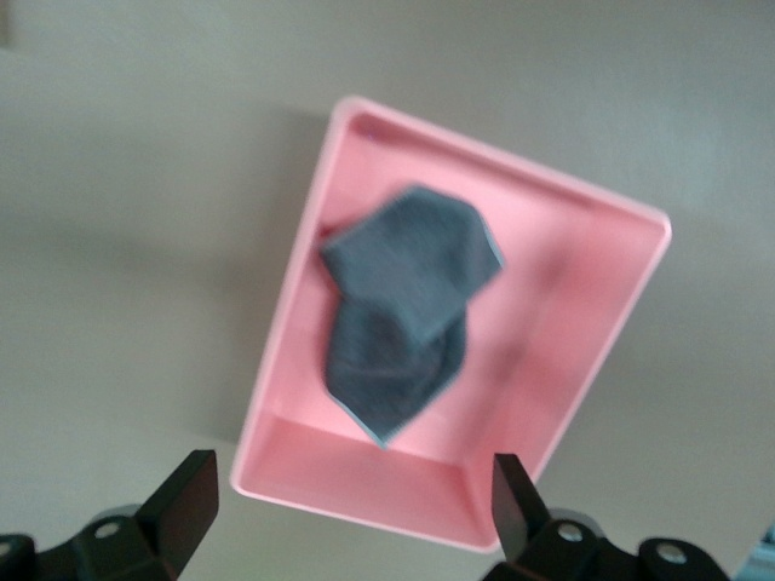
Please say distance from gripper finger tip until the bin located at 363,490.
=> ~0.298 metres
